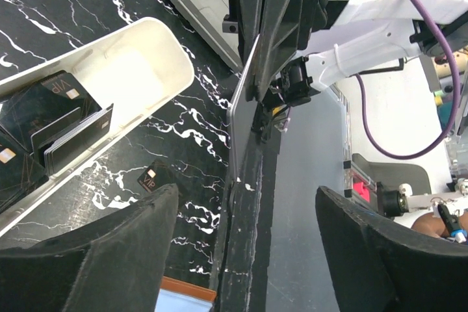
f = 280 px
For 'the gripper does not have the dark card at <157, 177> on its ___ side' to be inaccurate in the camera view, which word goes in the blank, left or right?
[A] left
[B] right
A
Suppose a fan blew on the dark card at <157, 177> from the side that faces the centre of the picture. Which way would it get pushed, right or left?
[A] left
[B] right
A
